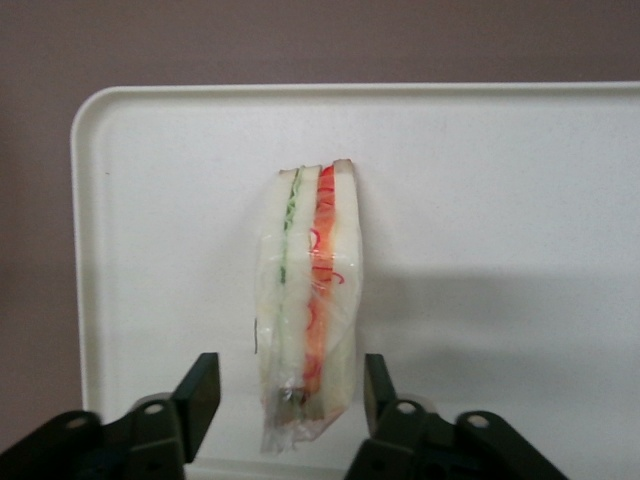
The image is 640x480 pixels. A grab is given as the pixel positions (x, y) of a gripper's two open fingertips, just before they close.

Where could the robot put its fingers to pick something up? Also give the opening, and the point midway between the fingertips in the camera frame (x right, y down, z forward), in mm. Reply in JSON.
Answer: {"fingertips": [[241, 286], [385, 282]], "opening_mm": 72, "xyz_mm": [-6, 19, 192]}

